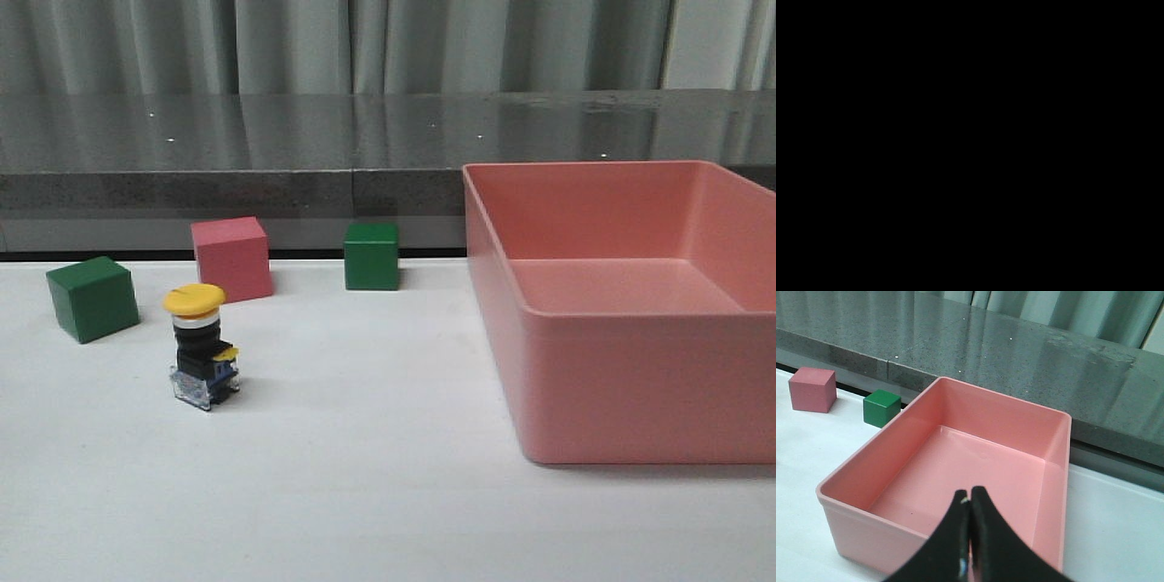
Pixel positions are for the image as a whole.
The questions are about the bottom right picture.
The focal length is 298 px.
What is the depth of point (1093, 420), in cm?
51.7
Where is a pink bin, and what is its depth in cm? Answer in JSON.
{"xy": [958, 461], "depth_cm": 50.0}
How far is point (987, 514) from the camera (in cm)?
9.0
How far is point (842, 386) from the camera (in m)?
0.632
